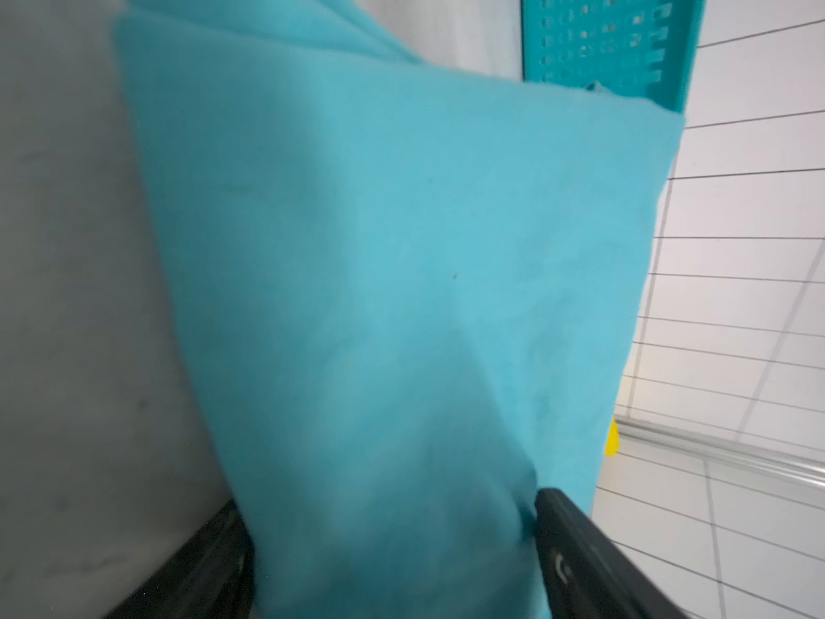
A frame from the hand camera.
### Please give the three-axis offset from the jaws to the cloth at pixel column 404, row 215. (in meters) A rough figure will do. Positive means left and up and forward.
(+0.00, +0.07, +0.00)

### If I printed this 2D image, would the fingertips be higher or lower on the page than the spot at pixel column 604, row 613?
higher

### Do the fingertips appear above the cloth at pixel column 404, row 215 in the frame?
no

